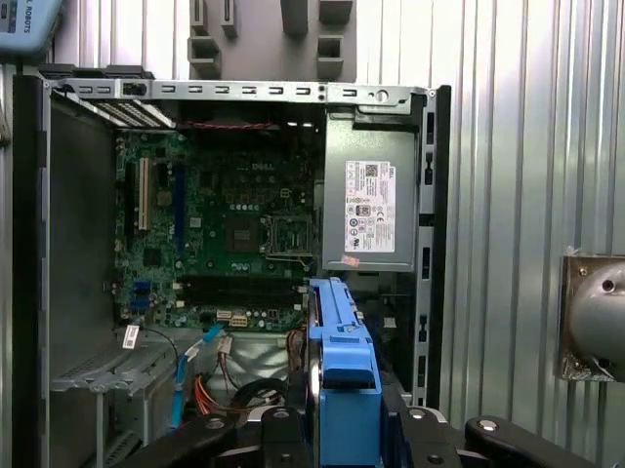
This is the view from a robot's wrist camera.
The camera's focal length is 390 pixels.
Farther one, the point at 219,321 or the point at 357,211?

point at 219,321

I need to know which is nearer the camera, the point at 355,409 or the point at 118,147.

point at 355,409

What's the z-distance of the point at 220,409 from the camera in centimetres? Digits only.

42.0

